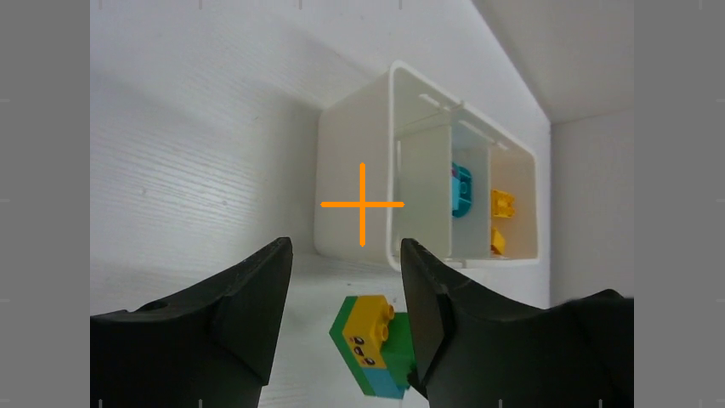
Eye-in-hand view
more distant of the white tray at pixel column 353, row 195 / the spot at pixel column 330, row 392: spot at pixel column 330, row 392
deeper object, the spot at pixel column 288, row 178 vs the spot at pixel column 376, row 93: spot at pixel column 288, row 178
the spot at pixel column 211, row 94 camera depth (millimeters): 222
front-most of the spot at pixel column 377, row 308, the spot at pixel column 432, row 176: spot at pixel column 377, row 308
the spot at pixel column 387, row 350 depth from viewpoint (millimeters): 195
